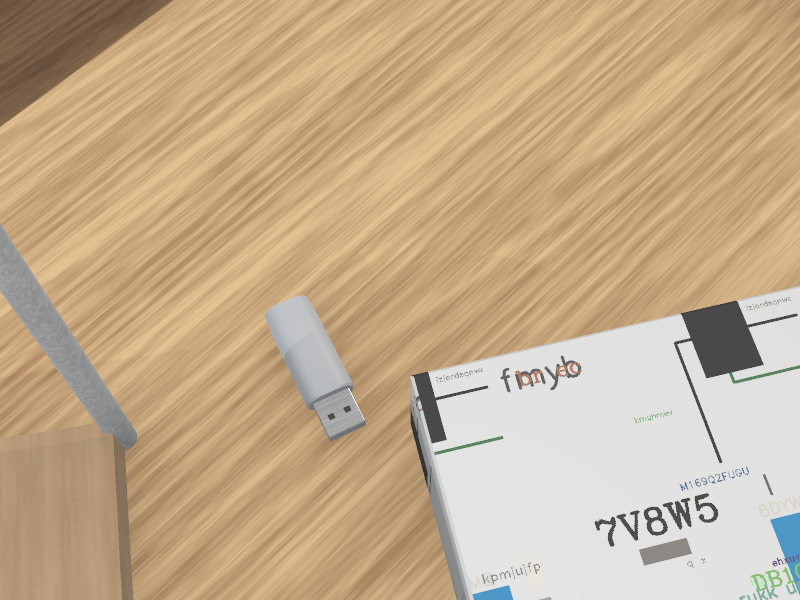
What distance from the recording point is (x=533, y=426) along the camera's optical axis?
0.306 metres

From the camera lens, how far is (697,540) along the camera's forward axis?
29.2 cm

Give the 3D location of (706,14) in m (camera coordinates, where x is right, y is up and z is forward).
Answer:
(0.112, 0.104, 0.417)

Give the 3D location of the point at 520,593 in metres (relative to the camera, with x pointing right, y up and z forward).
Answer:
(0.030, -0.074, 0.287)

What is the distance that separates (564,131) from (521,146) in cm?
1.6

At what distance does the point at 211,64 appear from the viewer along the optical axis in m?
0.410

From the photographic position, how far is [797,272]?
1.216 ft

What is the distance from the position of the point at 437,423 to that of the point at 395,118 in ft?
0.440

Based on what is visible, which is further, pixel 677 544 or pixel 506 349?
pixel 506 349

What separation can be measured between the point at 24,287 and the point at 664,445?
16.7 centimetres

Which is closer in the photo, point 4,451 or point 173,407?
point 4,451

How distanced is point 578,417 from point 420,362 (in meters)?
0.067

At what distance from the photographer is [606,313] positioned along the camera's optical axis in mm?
365

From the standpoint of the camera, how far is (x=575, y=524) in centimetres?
29.4

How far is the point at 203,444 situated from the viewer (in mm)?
347

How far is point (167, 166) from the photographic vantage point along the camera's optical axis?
39.1cm

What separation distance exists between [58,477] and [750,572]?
0.191 m

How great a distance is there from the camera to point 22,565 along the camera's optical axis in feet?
1.039

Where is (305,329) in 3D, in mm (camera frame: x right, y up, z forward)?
(-29, -9, 352)

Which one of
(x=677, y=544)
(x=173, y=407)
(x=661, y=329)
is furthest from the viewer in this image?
(x=173, y=407)

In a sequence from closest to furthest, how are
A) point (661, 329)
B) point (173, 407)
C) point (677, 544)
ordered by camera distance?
point (677, 544) < point (661, 329) < point (173, 407)

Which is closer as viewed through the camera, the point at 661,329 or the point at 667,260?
the point at 661,329

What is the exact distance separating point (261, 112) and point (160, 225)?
55mm
